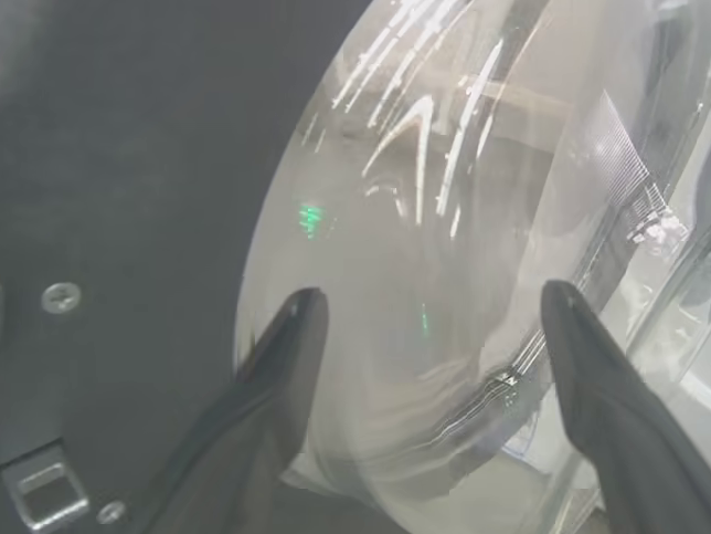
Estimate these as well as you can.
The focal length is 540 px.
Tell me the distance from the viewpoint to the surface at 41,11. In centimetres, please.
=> I'd say 9.0 centimetres.
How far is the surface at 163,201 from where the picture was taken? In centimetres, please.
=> 11.4 centimetres from the camera.
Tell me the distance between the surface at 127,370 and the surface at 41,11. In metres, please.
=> Just about 0.068 metres.
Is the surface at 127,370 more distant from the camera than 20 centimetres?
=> No
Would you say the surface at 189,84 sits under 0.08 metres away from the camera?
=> No
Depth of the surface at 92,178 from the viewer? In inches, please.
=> 4.1 inches or so.
